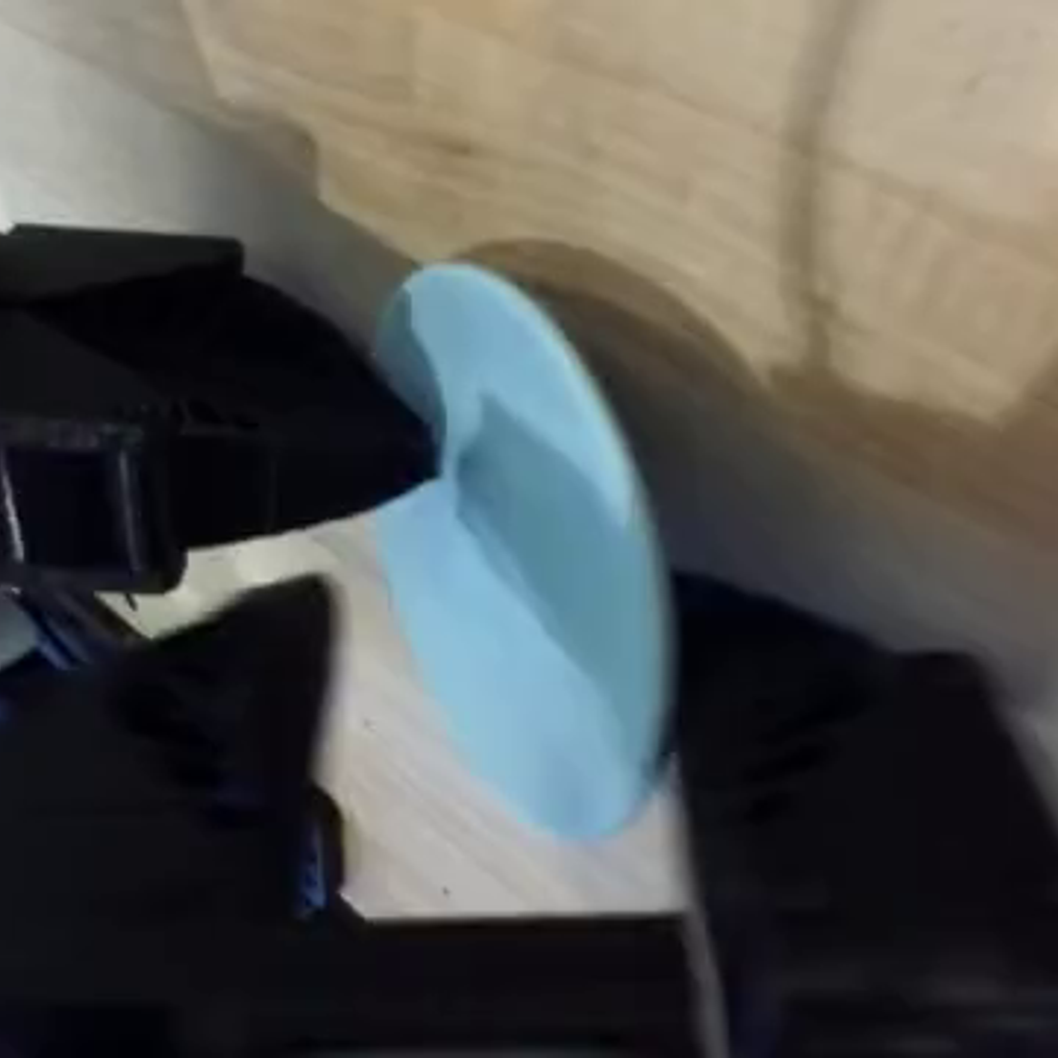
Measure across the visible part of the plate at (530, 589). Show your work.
Real size ≈ 11.0 cm
Opposite edges: (433, 266), (606, 834)
Size in the image = √((606 − 433)² + (834 − 266)²) = 594 px
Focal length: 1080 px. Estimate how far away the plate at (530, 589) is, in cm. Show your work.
Distance from the camera = focal length × real size / size in the image = 1080 × 11.0 / 594 = 20.0 cm
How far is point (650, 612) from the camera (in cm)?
17.0
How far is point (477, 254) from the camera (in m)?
0.209
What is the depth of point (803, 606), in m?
0.198
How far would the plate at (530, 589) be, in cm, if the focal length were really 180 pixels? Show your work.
Distance from the camera = focal length × real size / size in the image = 180 × 11.0 / 594 = 3.3 cm
